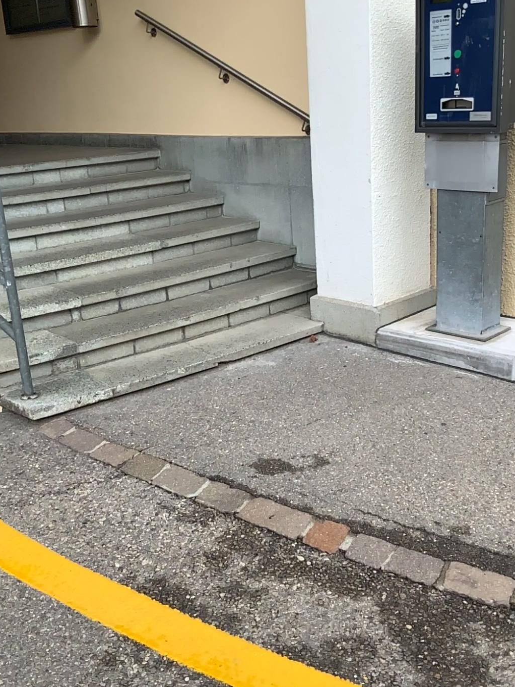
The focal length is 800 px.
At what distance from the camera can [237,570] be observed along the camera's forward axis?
2.53m

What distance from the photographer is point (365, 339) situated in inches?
167

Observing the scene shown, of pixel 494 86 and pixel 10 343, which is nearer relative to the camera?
pixel 494 86

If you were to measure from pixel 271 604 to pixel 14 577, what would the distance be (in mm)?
827

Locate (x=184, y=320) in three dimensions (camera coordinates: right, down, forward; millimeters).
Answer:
(-395, -125, 4373)

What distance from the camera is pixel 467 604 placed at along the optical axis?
7.51 ft

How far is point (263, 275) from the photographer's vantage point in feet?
16.0

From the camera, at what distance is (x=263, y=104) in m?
4.98

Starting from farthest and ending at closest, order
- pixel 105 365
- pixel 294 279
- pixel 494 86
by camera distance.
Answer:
pixel 294 279
pixel 105 365
pixel 494 86

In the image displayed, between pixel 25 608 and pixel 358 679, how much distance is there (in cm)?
101

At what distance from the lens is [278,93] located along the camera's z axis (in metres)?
4.86

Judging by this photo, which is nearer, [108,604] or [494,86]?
[108,604]

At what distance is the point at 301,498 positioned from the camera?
2.88 meters

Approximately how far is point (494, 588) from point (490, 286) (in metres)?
1.90

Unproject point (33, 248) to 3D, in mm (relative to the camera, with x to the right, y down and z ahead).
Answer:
(-1288, -545, 4676)

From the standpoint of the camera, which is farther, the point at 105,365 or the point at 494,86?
the point at 105,365

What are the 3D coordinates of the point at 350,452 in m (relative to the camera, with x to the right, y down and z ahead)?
(0.37, 0.43, 3.16)

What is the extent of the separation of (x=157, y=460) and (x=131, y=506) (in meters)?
0.32

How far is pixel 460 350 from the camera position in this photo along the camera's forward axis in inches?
155

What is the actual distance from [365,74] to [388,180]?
0.58m

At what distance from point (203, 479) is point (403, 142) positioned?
223 centimetres

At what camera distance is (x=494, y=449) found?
3.10m

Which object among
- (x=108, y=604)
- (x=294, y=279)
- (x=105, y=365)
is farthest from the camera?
(x=294, y=279)
